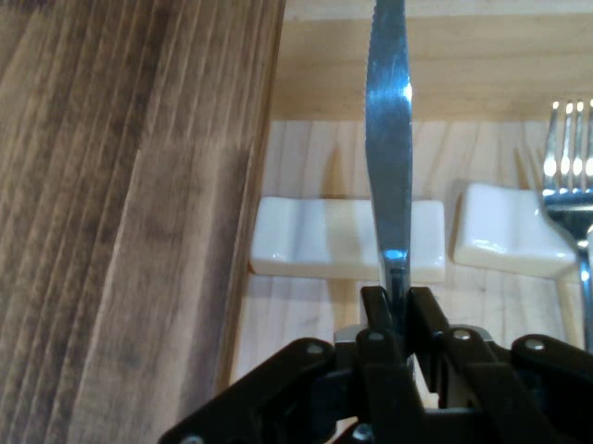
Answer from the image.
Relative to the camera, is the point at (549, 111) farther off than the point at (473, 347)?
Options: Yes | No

Yes

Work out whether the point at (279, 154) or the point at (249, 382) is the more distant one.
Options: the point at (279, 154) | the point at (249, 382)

the point at (279, 154)

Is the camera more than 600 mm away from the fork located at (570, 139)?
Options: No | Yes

No

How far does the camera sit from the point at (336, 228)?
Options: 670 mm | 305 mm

305 mm

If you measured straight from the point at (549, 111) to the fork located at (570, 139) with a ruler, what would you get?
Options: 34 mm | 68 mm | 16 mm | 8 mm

34 mm

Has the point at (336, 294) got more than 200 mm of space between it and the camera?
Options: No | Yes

Yes

